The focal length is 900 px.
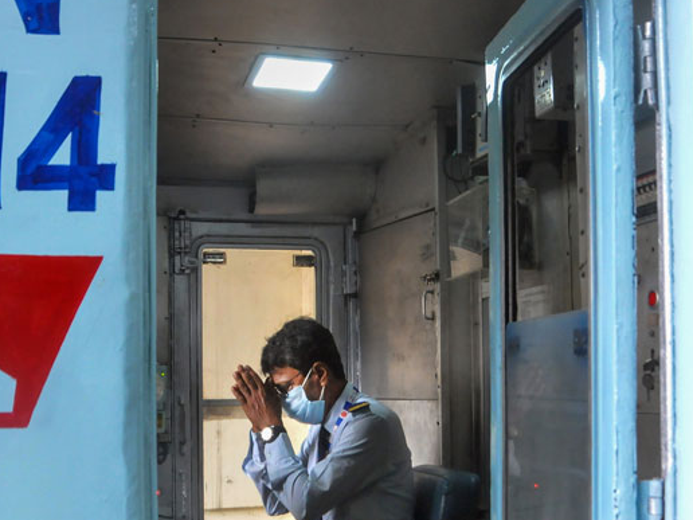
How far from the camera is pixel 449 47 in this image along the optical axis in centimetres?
390

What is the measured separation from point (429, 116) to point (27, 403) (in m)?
3.68

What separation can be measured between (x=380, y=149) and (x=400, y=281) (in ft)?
2.60

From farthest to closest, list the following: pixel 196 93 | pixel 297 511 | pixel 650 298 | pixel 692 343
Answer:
pixel 196 93
pixel 297 511
pixel 650 298
pixel 692 343

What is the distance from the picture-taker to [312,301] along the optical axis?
5920 mm

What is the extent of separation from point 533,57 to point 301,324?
1926 millimetres

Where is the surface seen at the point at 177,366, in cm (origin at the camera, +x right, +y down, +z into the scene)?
(-101, 64, 537)

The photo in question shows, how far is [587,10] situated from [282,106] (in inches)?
115

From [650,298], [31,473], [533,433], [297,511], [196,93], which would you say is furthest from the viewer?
[196,93]

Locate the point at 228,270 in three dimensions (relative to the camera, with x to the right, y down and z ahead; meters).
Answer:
(-0.86, 0.08, 6.56)

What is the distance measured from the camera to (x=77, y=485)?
4.11 feet

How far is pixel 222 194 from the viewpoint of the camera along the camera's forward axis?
5.62 meters

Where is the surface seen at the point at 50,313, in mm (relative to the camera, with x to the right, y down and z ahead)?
(-422, 76, 1263)

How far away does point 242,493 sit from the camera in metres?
6.42

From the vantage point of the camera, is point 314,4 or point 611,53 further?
point 314,4

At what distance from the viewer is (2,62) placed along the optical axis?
1.29 meters

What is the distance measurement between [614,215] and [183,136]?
3.60 meters

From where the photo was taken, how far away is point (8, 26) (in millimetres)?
1296

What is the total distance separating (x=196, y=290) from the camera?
545cm

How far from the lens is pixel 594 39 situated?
1727mm

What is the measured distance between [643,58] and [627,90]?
63 millimetres

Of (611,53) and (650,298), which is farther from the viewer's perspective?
(650,298)

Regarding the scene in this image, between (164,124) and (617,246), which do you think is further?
(164,124)
